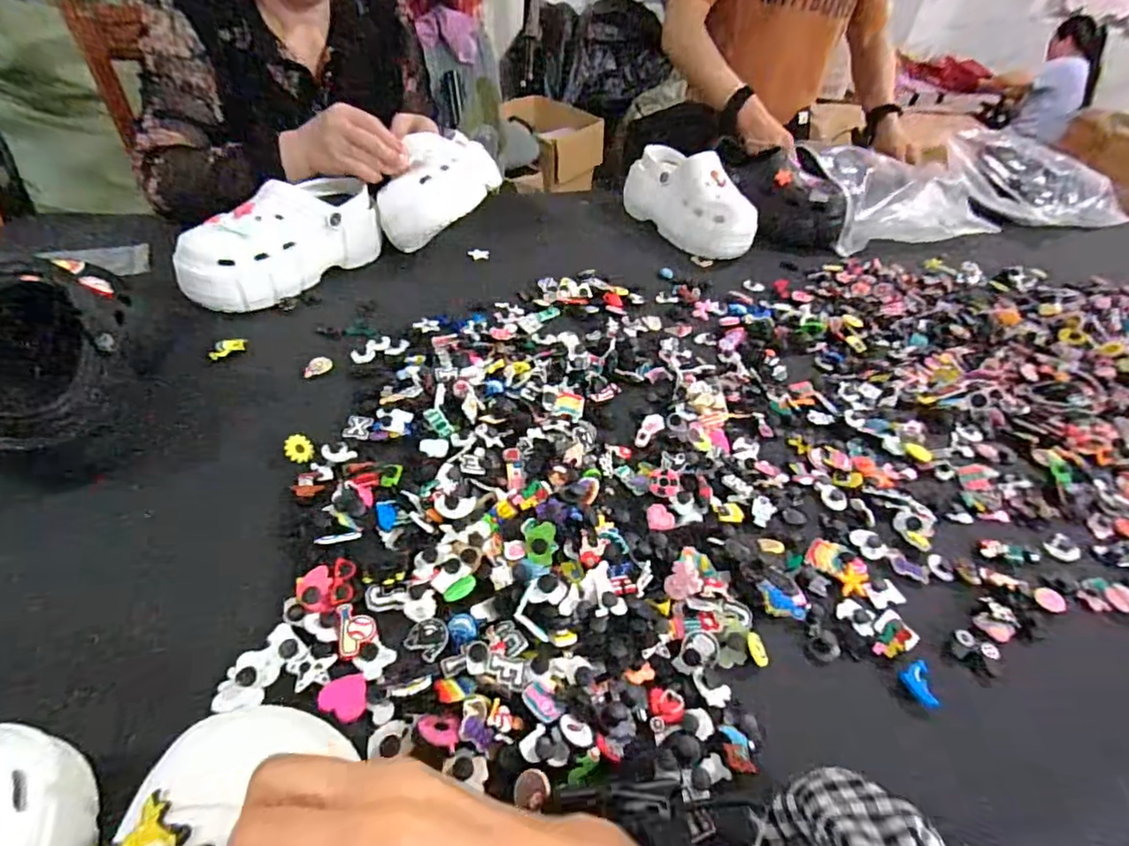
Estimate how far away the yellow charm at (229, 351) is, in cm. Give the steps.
Opposite edges: (207, 355), (248, 342)
Physical size ≈ 4.3 cm
Apparent size = √((248 − 207)² + (355 − 342)²) = 43 px
Focal length ≈ 560 px
Distance from the camera = focal length × physical size / apparent size = 560 × 4.3 / 43 = 56.0 cm
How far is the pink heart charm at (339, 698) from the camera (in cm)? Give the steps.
Opposite edges: (317, 698), (367, 698)
Physical size ≈ 3.0 cm
Apparent size = 367 − 317 = 50 px
Distance from the camera = focal length × physical size / apparent size = 560 × 3.0 / 50 = 33.6 cm
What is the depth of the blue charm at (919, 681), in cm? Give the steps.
Opposite edges: (914, 660), (930, 709)
Physical size ≈ 3.5 cm
Apparent size = √((930 − 914)² + (709 − 660)²) = 52 px
Distance from the camera = focal length × physical size / apparent size = 560 × 3.5 / 52 = 37.7 cm
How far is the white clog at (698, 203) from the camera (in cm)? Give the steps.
Opposite edges: (623, 206), (754, 206)
Physical size ≈ 20.1 cm
Apparent size = 754 − 623 = 131 px
Distance from the camera = focal length × physical size / apparent size = 560 × 20.1 / 131 = 85.9 cm
